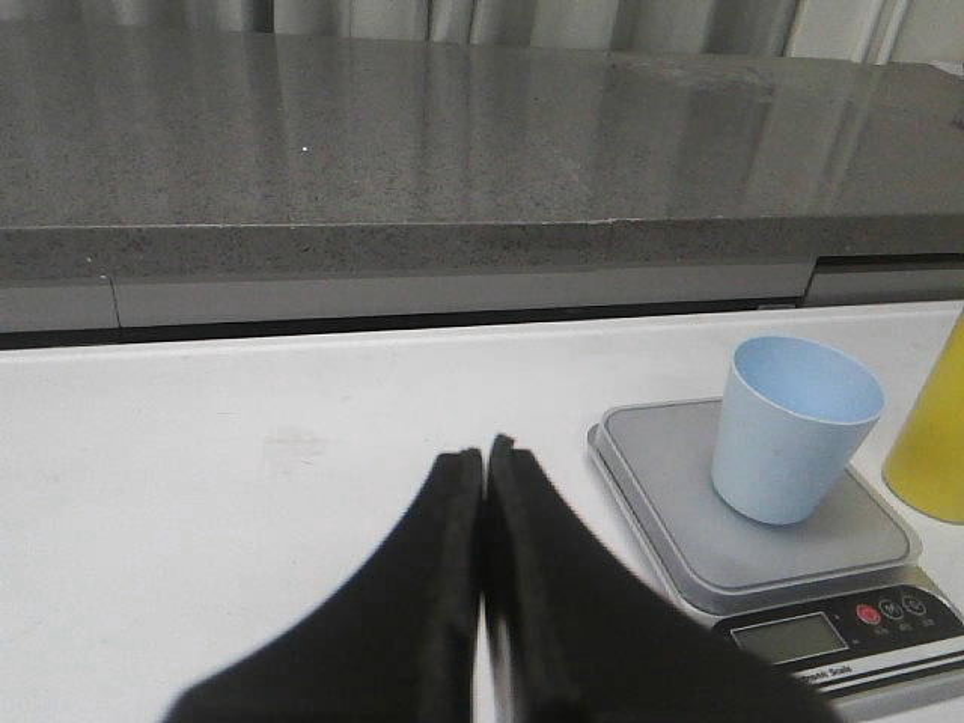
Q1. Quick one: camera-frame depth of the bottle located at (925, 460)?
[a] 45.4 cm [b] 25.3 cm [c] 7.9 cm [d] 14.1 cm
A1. [a] 45.4 cm

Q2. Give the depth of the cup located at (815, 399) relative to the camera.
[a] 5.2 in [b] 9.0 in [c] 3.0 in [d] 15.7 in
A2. [d] 15.7 in

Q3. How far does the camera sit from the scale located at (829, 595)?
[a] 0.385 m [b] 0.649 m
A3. [a] 0.385 m

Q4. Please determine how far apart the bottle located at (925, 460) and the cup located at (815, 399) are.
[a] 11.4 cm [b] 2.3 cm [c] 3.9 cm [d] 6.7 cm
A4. [a] 11.4 cm

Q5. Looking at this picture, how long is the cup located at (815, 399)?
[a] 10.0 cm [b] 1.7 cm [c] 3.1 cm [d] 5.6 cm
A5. [a] 10.0 cm

